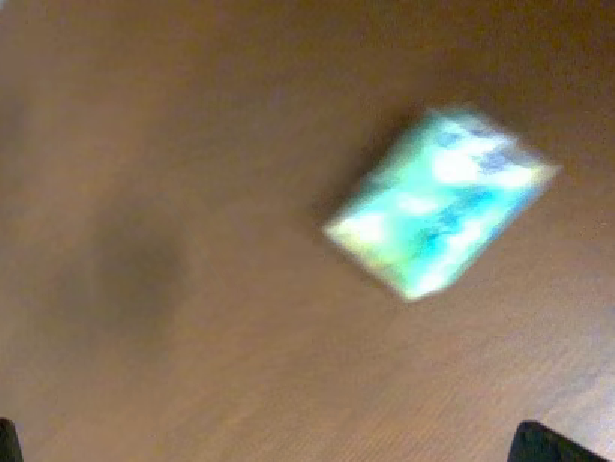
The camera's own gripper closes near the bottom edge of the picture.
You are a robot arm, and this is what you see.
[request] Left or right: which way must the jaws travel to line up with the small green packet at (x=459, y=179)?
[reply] right
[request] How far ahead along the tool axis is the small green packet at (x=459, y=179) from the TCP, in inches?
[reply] 5.8 inches
